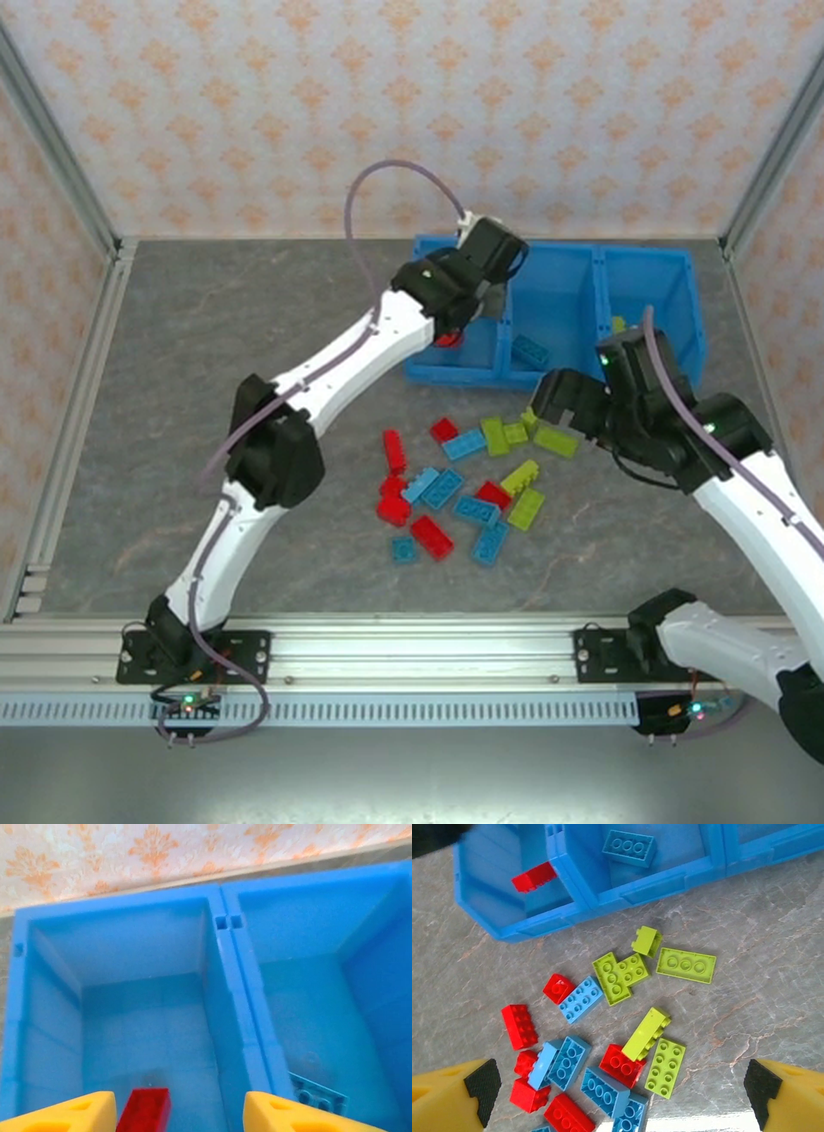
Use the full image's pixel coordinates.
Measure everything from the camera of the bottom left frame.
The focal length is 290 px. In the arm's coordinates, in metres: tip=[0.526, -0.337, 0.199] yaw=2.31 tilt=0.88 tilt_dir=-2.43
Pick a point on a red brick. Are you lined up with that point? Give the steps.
Red brick: at (140, 1127)
Going straight down, the gripper lands at: (174, 1119)
Gap right in the picture ~ -0.024 m
Gap up in the picture ~ -0.008 m
Picture right, in the arm's axes = (cos(yaw), sin(yaw)) = (cos(2.31), sin(2.31)) = (-0.674, 0.739)
Picture up, in the arm's axes = (-sin(yaw), cos(yaw)) = (-0.739, -0.674)
Move = gap right * picture right + gap up * picture up = -0.024 * (-0.674, 0.739) + (-0.008) * (-0.739, -0.674) = (0.022, -0.012) m
New position = tip + move = (0.526, -0.337) + (0.022, -0.012) = (0.548, -0.349) m
Distance to move = sqrt(0.022**2 + (-0.012)**2) = 0.025 m
Lined up (within 0.02 m)? 0.025 >= 0.02, so no
